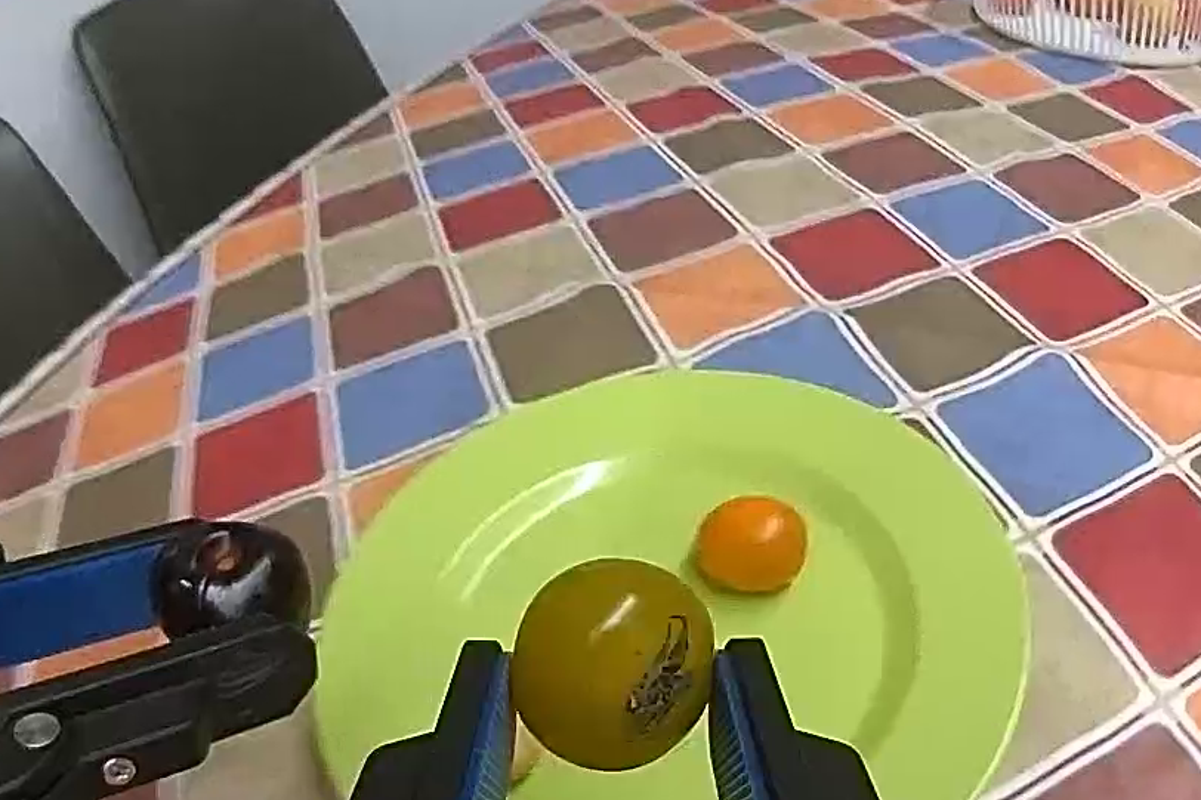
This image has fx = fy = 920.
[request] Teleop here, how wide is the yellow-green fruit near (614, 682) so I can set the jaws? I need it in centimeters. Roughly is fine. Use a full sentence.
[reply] Measured across, the yellow-green fruit near (614, 682) comes to 3 cm.
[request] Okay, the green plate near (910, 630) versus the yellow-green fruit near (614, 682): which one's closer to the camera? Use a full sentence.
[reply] Out of the green plate near (910, 630) and the yellow-green fruit near (614, 682), closest to the camera is the yellow-green fruit.
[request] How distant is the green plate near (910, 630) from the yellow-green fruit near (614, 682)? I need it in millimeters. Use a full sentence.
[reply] From the yellow-green fruit near (614, 682) to the green plate near (910, 630) it is 174 mm.
